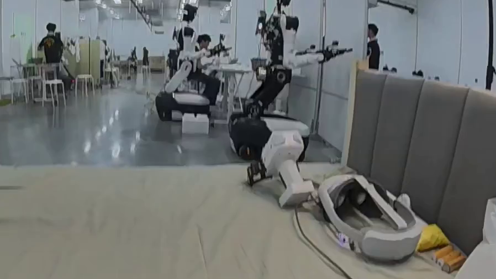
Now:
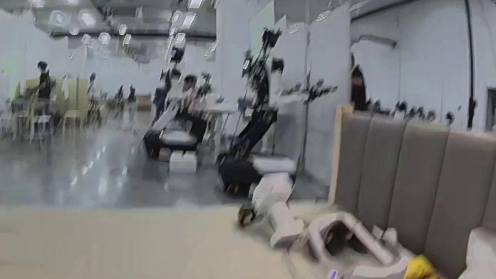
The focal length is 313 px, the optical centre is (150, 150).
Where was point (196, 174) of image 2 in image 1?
[208, 135]
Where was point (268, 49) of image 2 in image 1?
[282, 7]
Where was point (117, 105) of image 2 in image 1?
[131, 67]
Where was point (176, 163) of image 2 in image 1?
[188, 124]
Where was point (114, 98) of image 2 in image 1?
[127, 60]
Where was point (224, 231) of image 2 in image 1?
[233, 190]
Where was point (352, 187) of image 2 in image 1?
[365, 150]
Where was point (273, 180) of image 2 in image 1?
[283, 134]
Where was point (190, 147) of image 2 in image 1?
[203, 108]
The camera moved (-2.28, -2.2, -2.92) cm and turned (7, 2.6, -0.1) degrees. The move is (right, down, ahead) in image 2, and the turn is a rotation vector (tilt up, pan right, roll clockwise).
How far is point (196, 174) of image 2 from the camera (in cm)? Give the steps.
Match in image 1: (208, 135)
Lens distortion: small
Corrected for the turn = (208, 135) rotated by (-7, -2.6, 0.1) degrees = (193, 173)
Disparity in x = 193 - 196 = -3 px, too small to triangulate
Depth ≈ 339.1 cm
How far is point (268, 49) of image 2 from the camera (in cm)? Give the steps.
Match in image 1: (282, 7)
Lens distortion: too large to triangulate
Depth ≈ 258.3 cm
